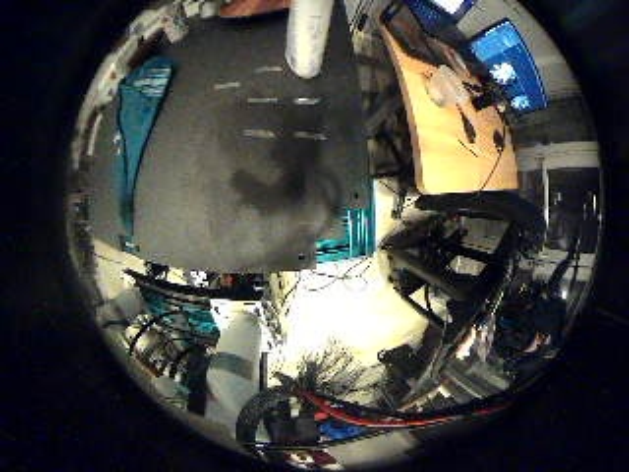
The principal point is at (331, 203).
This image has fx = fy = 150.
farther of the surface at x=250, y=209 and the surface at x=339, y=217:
surface at x=339, y=217
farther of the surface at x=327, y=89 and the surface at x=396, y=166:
surface at x=396, y=166
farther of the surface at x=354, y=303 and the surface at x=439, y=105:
surface at x=354, y=303
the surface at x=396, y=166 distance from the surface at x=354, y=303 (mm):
1237
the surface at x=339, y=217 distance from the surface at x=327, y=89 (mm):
224
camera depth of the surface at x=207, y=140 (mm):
179
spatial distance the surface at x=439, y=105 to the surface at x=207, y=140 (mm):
543
